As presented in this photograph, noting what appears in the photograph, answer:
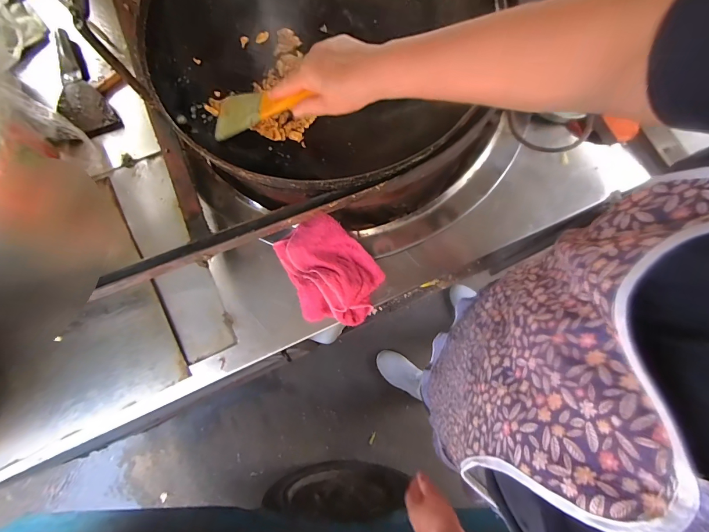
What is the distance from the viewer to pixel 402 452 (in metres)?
1.129

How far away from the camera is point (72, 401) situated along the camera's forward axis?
0.486 metres

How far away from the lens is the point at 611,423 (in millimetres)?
189

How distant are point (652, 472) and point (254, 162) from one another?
0.512m

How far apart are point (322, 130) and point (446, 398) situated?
1.456 ft

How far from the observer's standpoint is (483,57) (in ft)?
1.045

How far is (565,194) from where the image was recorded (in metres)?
0.577

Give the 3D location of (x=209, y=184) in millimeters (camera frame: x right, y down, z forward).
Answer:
(-229, -128, 562)

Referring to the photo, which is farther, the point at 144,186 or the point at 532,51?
the point at 144,186

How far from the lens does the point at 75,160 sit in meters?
0.545

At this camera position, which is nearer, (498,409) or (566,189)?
(498,409)

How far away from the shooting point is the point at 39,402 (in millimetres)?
484

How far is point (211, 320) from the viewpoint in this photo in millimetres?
536

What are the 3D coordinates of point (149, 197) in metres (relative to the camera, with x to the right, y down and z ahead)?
(-0.327, -0.110, 0.567)

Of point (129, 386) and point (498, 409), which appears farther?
point (129, 386)

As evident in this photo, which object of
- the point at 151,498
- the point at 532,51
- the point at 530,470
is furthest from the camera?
the point at 151,498

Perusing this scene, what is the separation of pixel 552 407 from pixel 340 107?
1.174ft

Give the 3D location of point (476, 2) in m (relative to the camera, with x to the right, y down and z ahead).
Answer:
(0.188, -0.408, 0.550)

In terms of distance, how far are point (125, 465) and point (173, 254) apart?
0.976m

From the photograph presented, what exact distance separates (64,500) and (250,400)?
55.5cm

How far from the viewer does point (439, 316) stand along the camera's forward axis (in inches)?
48.05

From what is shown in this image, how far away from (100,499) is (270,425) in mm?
501

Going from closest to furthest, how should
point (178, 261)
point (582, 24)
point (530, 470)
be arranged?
1. point (530, 470)
2. point (582, 24)
3. point (178, 261)
